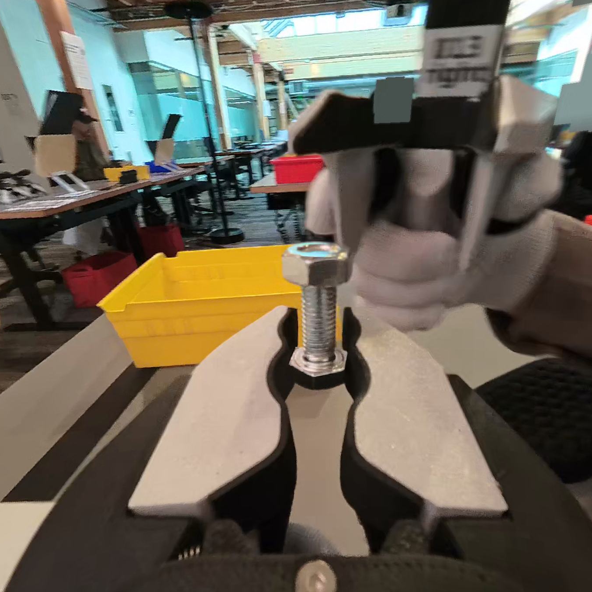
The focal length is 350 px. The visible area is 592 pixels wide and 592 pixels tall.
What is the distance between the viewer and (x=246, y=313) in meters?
0.440

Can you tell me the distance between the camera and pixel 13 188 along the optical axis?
2.299 m

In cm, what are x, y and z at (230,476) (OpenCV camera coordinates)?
(-1.2, 3.5, 6.4)

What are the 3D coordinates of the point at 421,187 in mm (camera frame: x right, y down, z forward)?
(61, -51, 173)

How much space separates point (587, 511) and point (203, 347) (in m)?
0.430

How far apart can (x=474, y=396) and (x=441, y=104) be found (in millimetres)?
150

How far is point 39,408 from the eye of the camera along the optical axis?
0.433 meters

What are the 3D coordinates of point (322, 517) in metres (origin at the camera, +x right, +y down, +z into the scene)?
(0.022, 0.180, 0.265)

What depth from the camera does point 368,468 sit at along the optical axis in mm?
64

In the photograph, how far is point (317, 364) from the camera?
0.321 ft

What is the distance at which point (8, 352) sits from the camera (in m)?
2.103

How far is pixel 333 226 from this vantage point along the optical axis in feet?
0.520

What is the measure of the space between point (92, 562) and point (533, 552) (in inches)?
2.74

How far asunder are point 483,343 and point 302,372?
0.461 metres

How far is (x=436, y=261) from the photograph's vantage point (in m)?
0.171

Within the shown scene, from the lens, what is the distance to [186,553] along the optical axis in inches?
2.24

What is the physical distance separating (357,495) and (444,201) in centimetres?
14.9
